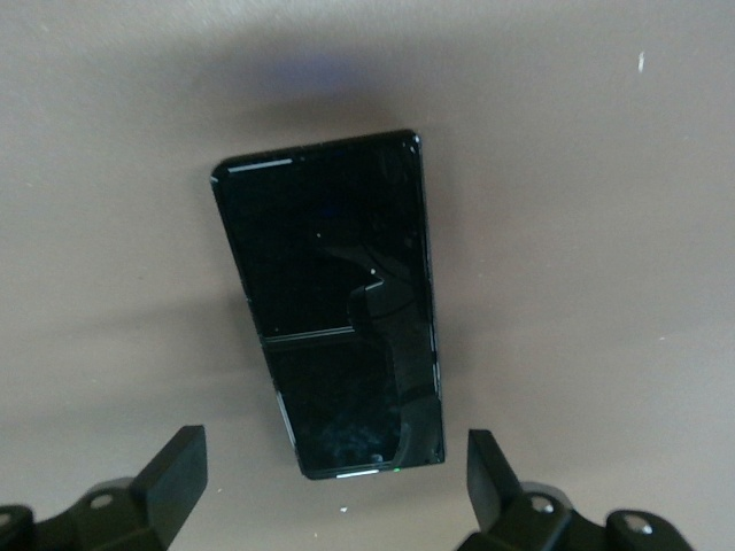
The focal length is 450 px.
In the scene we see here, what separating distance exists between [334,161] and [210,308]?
8.3 centimetres

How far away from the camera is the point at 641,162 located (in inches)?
6.47

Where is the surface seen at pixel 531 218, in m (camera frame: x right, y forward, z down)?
(0.062, 0.172, -0.023)

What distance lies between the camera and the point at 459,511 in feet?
0.843

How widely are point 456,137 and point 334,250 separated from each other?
0.192 feet

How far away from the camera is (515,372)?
20.9 centimetres

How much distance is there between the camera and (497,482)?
0.378ft

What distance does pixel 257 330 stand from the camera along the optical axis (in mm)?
172

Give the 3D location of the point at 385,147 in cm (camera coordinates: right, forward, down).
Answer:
(0.5, 14.3, -4.2)

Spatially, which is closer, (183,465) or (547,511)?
(547,511)

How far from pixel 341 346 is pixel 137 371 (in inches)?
3.68

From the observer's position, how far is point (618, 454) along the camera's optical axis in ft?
0.795

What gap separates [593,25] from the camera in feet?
0.464

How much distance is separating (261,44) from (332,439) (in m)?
0.161

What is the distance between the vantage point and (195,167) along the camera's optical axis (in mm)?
154

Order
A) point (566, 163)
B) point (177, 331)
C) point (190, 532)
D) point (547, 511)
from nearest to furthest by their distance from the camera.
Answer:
1. point (547, 511)
2. point (566, 163)
3. point (177, 331)
4. point (190, 532)

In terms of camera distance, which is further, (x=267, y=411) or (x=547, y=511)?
(x=267, y=411)

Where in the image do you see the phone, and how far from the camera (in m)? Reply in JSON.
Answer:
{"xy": [330, 301], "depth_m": 0.167}
